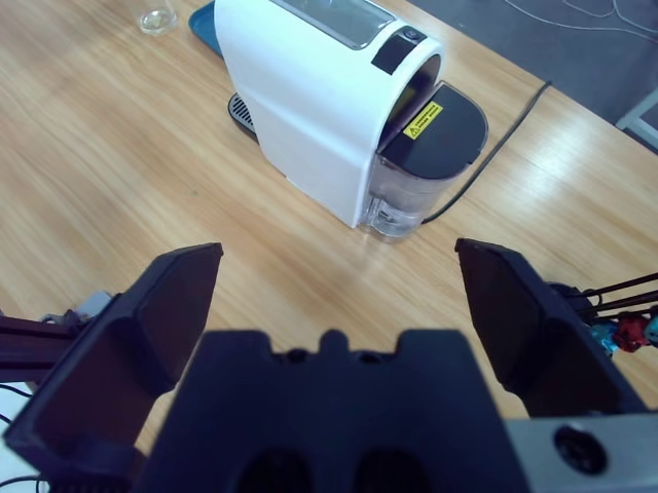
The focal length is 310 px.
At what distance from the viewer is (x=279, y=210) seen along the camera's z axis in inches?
16.76

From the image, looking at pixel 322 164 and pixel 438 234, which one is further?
pixel 438 234

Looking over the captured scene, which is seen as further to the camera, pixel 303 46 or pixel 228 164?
pixel 228 164

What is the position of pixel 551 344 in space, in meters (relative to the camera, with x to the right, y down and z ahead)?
(0.051, 0.020, 0.073)

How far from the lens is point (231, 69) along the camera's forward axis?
31.7 centimetres

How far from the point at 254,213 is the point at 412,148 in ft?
0.797

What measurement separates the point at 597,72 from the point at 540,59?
30.8 centimetres

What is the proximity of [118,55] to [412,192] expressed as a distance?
562mm

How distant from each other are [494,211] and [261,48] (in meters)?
0.354

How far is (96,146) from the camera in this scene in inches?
17.60

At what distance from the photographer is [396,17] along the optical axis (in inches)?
9.36

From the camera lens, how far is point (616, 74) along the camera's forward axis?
1.512m

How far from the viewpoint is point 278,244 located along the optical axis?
1.346ft

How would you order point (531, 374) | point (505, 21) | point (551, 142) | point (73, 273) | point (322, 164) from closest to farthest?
point (531, 374)
point (322, 164)
point (73, 273)
point (551, 142)
point (505, 21)

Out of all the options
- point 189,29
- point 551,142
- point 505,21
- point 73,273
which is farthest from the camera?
point 505,21

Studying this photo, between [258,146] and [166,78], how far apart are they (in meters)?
0.203

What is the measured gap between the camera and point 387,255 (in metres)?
0.411

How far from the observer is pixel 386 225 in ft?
1.215

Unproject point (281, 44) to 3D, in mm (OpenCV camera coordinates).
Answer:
(-46, -178, 251)

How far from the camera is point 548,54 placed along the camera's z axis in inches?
60.25

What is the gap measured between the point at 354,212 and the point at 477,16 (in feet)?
6.177

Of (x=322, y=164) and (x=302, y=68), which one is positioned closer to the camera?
(x=302, y=68)

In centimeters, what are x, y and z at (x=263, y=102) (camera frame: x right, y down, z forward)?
(-7.7, -16.7, 32.1)
